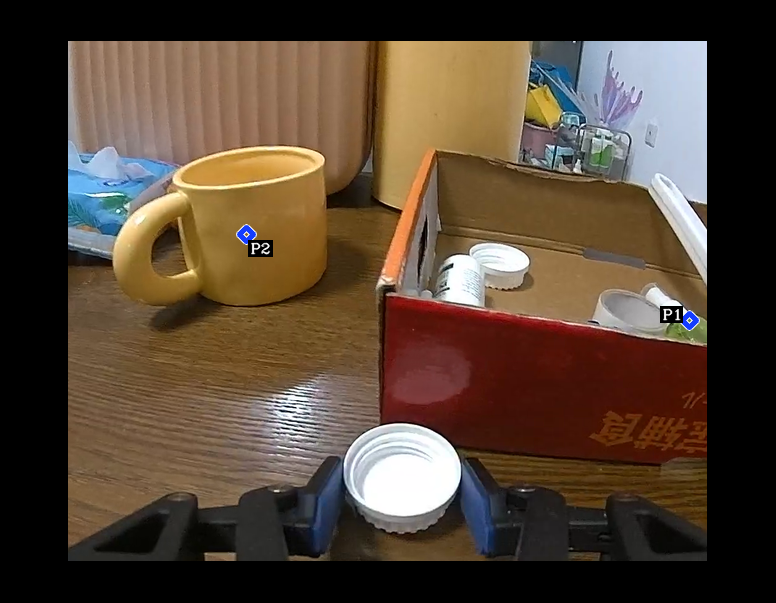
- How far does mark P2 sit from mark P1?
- Around 25.8 cm.
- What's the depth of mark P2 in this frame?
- Around 24.8 cm.
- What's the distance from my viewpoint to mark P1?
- Around 22.8 cm.
